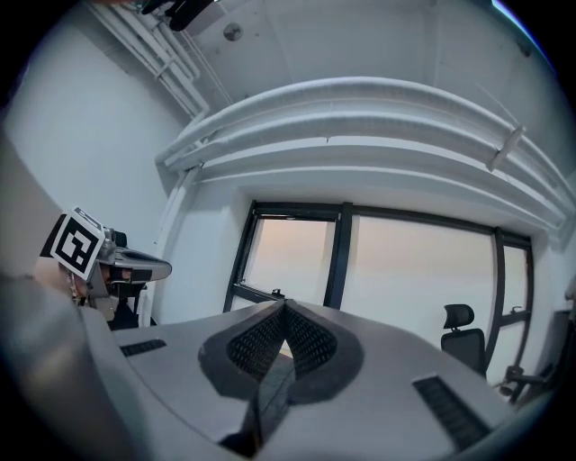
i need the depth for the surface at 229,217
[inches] Roughly 42.5 inches from the viewpoint.
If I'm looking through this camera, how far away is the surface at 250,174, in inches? Approximately 44.1 inches.
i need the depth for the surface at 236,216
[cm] About 115.5 centimetres from the camera.
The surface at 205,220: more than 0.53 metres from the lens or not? Yes.
